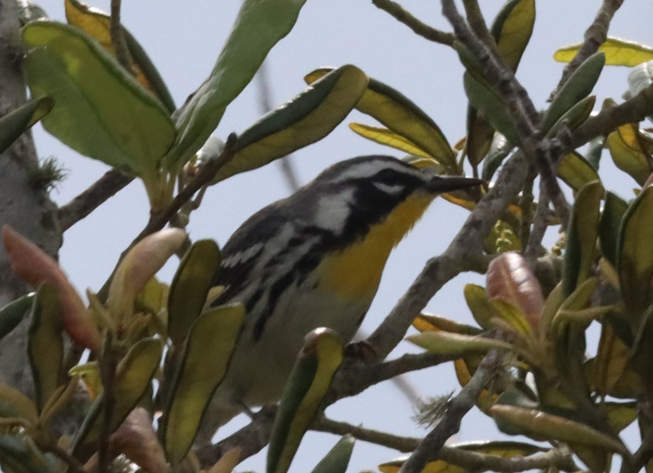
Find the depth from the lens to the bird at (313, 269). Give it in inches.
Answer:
14.2 inches.
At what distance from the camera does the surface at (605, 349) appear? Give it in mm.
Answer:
Roughly 249 millimetres.
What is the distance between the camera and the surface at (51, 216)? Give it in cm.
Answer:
About 29.4 centimetres from the camera.
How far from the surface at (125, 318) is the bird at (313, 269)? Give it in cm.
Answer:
They're about 14.7 centimetres apart.
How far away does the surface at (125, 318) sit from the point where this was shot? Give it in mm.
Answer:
Looks like 217 millimetres.
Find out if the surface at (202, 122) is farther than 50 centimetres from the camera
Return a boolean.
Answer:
False
